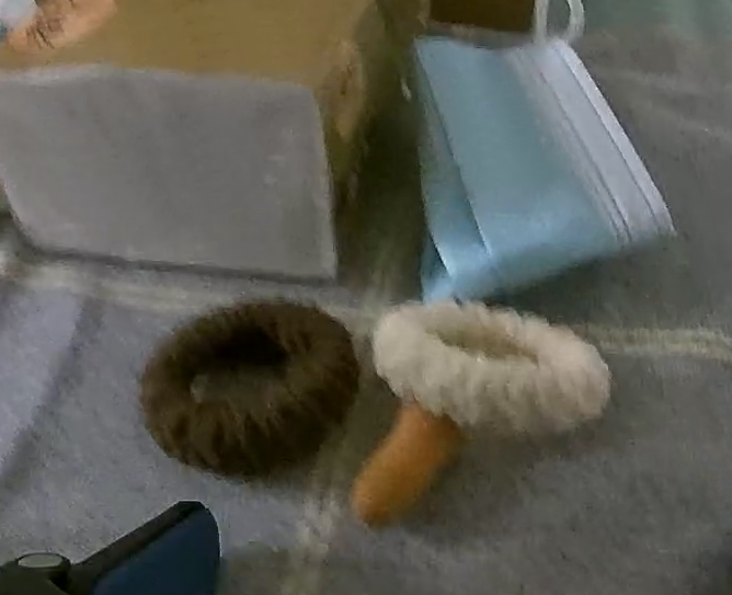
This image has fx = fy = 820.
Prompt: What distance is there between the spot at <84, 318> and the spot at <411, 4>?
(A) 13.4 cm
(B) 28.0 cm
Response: (A) 13.4 cm

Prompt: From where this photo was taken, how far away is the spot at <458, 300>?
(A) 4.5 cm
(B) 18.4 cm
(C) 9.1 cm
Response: (B) 18.4 cm

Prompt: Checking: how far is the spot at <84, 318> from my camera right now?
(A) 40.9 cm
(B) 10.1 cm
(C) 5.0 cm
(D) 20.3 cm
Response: (D) 20.3 cm

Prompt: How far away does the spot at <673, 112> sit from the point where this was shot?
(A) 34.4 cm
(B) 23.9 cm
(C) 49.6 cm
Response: (B) 23.9 cm

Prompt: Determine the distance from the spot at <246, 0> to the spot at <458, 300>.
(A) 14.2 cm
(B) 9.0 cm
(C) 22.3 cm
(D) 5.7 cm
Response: (B) 9.0 cm

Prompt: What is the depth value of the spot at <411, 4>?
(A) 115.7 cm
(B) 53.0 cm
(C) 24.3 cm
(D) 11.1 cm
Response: (C) 24.3 cm

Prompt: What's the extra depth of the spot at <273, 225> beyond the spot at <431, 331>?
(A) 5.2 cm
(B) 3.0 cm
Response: (B) 3.0 cm

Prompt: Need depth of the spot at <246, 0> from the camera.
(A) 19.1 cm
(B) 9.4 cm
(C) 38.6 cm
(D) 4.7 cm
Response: (A) 19.1 cm

